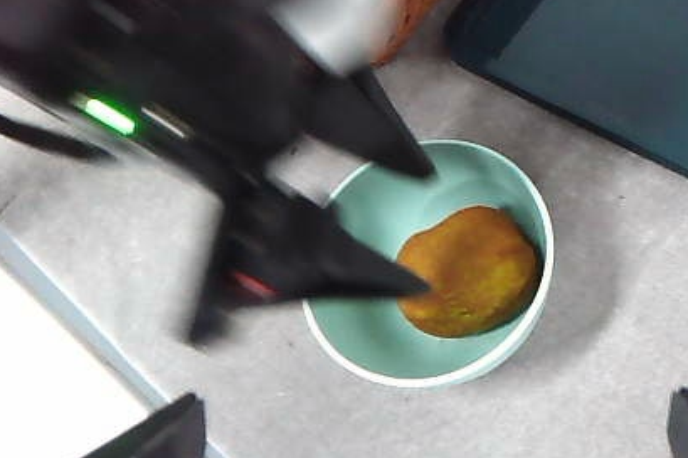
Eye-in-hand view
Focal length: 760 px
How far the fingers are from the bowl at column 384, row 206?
The fingertips are 27.5 cm from the bowl at column 384, row 206.
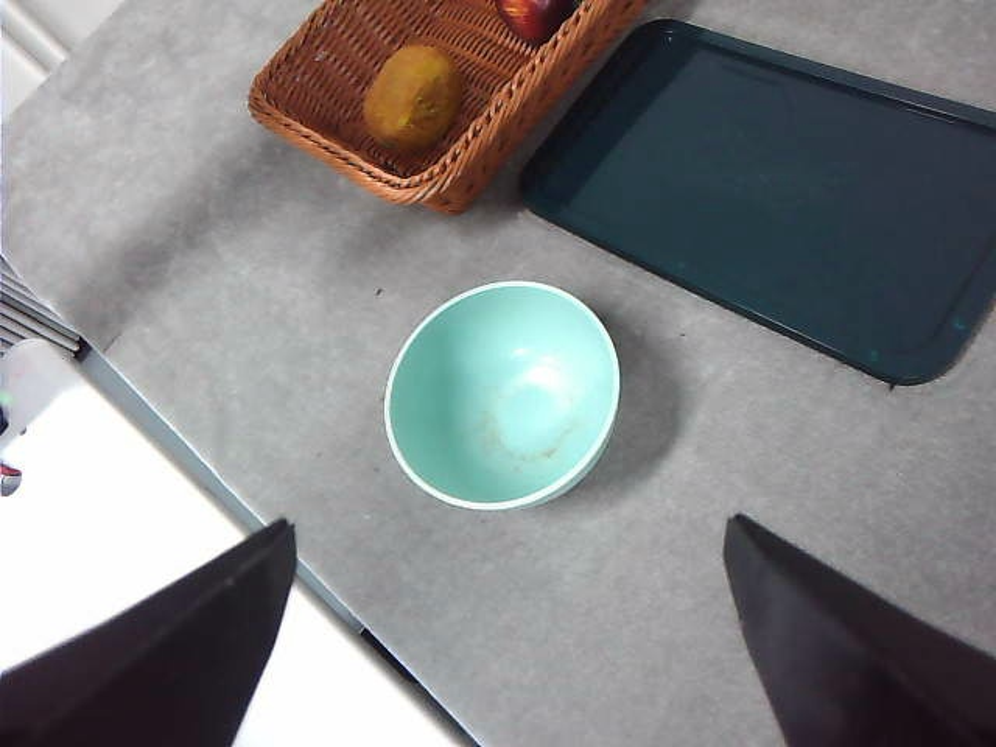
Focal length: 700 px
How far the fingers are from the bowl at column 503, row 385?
The fingertips are 27.8 cm from the bowl at column 503, row 385.
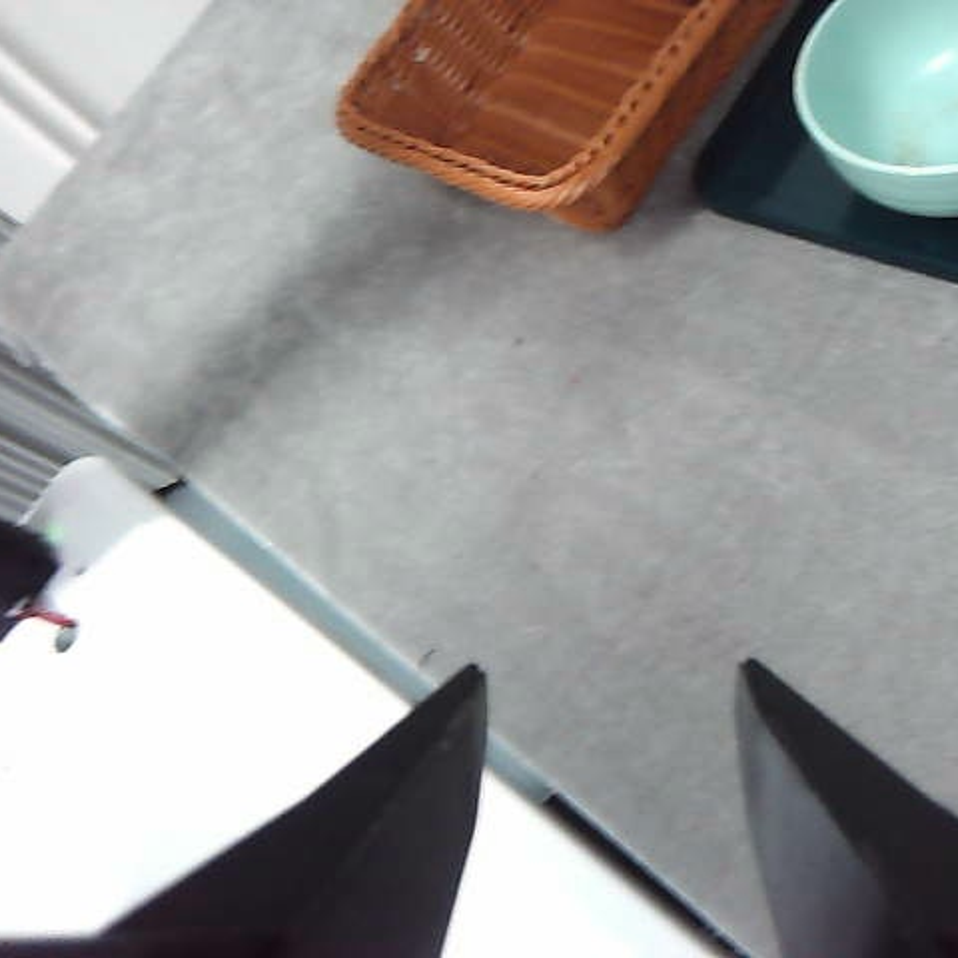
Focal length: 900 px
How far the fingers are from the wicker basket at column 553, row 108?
The fingertips are 43.6 cm from the wicker basket at column 553, row 108.
